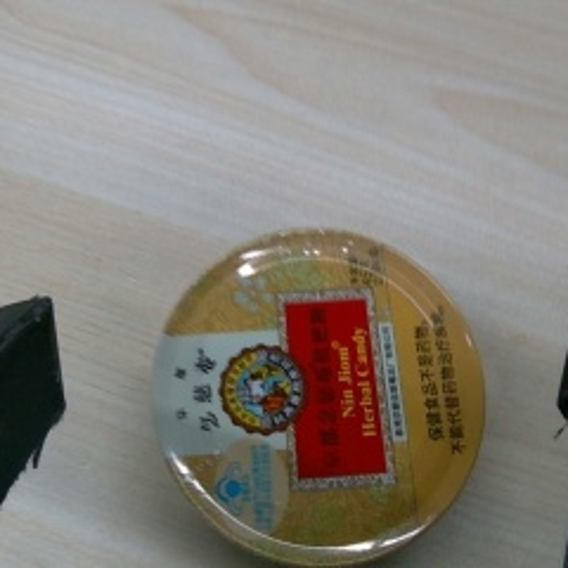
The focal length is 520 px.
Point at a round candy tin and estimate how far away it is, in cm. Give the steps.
Position in the image: (320, 396)
Edges: (200, 279), (438, 517)
Span in pixels = sqrt((438 - 200)^2 + (517 - 279)^2) = 337 px
Actual span: about 6.8 cm
Distance = focal length * actual span / span in pixels = 520 * 6.8 / 337 = 10.5 cm
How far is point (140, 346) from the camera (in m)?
0.132
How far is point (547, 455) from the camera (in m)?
0.126
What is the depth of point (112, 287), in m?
0.137
